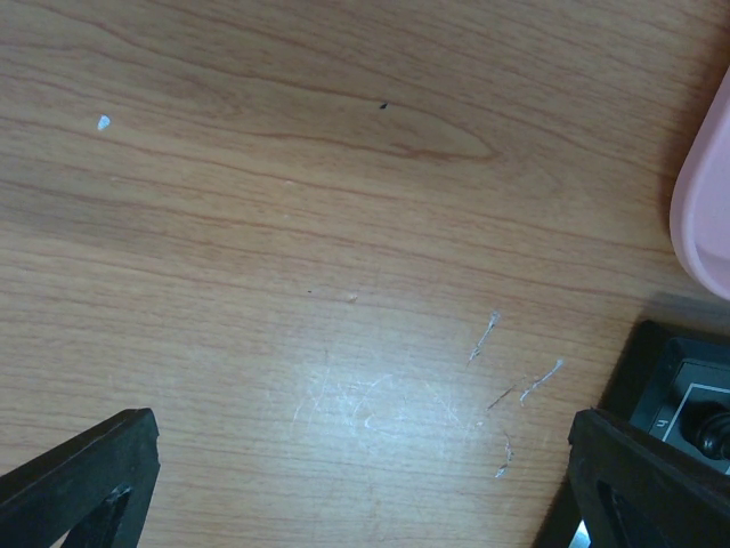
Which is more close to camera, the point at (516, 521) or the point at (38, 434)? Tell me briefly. The point at (38, 434), it seems.
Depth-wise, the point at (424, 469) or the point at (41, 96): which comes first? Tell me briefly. Looks like the point at (41, 96).
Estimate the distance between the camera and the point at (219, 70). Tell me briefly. Roughly 11.6 cm.
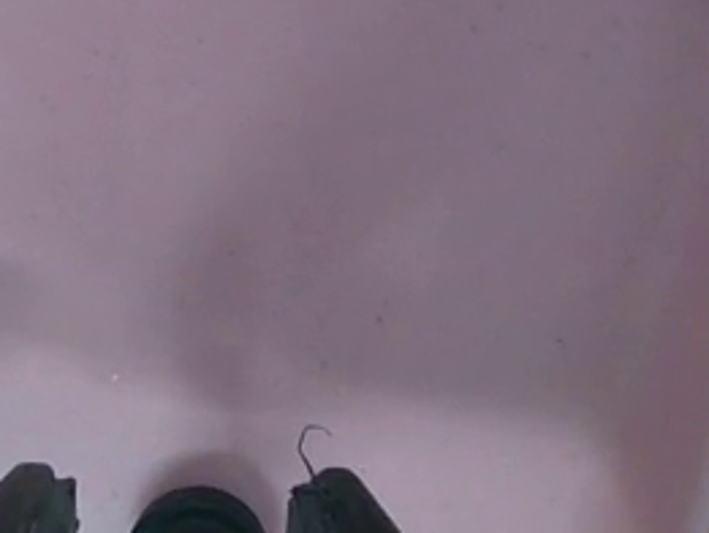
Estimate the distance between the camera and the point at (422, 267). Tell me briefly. Roughly 11.5 cm.
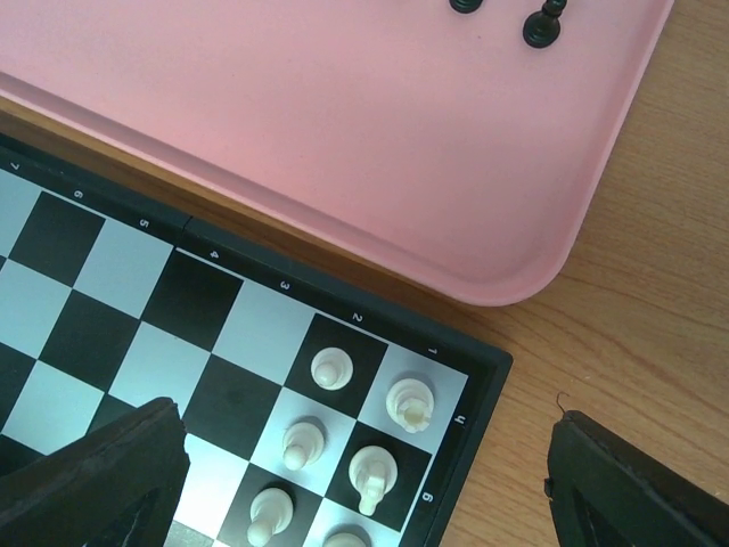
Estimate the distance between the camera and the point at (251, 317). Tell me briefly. Roughly 17.7 cm.
